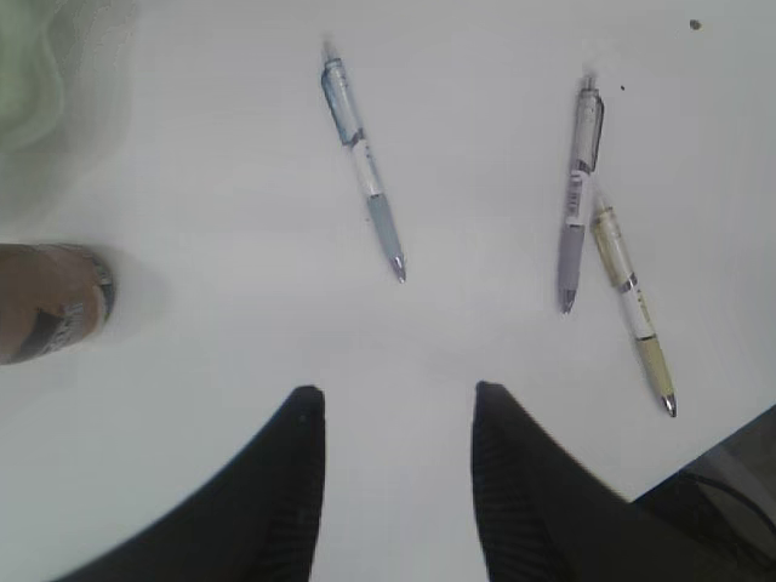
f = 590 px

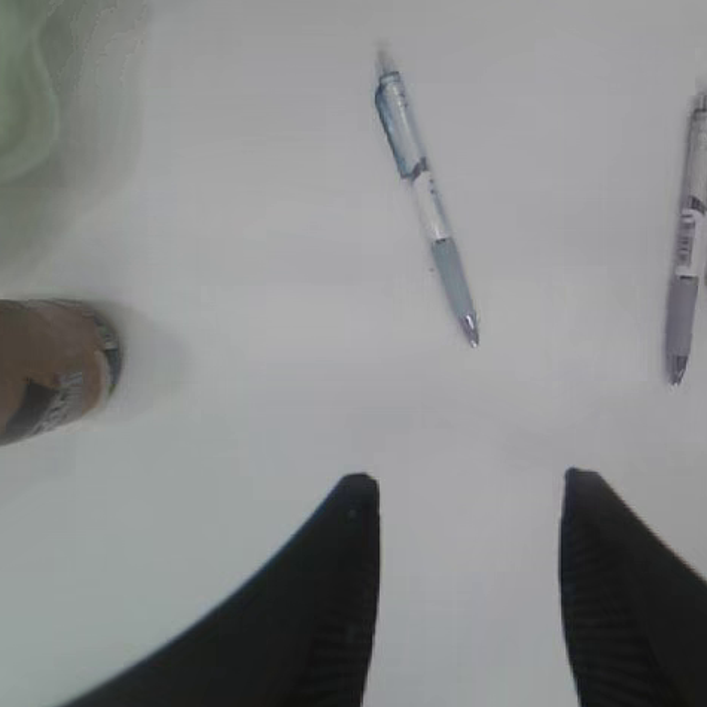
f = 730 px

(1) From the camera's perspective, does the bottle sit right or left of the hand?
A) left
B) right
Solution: A) left
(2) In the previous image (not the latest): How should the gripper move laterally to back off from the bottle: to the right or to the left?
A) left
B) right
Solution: B) right
